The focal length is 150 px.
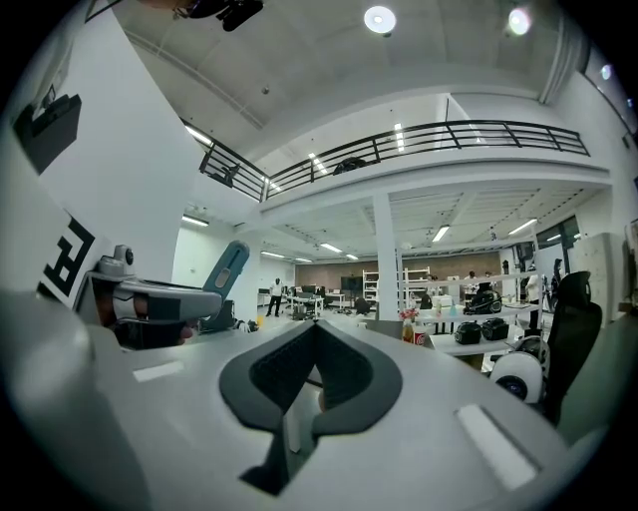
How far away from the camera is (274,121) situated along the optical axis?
334.0 cm

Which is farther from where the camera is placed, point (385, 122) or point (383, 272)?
point (385, 122)

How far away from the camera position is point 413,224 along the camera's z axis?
3221 millimetres

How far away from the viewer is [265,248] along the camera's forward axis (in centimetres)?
538.2

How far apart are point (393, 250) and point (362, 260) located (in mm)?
4646

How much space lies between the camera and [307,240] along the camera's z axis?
179.19 inches

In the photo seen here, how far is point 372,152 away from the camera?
230.6cm

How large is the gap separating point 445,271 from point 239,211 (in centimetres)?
696.2

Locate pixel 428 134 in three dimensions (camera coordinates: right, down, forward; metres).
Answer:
(1.758, -1.880, 1.705)

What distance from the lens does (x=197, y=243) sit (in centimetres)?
288.2

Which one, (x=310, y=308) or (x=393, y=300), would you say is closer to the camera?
(x=393, y=300)

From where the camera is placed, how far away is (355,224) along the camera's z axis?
3.52 meters

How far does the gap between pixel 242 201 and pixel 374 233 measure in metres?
3.04

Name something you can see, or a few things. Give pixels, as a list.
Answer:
- knife (227, 280)

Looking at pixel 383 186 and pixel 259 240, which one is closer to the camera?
pixel 383 186

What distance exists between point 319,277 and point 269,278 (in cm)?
213.3

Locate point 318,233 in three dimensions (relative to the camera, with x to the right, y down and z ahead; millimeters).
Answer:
(18, -547, 4271)

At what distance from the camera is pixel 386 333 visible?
1074 millimetres
